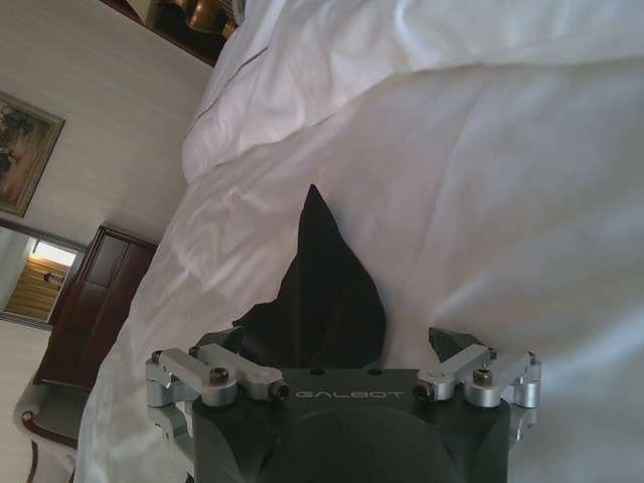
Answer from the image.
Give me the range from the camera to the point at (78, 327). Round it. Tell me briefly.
Depth: 2.74 m.

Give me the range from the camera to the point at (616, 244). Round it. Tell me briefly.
Depth: 0.15 m.

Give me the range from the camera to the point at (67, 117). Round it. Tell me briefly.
Depth: 2.96 m.

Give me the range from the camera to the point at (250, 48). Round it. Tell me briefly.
Depth: 0.68 m.

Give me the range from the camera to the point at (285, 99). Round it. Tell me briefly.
Depth: 0.54 m.

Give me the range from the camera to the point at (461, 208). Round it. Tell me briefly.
Depth: 0.23 m.

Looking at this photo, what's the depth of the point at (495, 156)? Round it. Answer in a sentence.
The point at (495, 156) sits about 0.22 m away.

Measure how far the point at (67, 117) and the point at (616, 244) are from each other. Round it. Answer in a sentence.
It comes to 3.59 m.

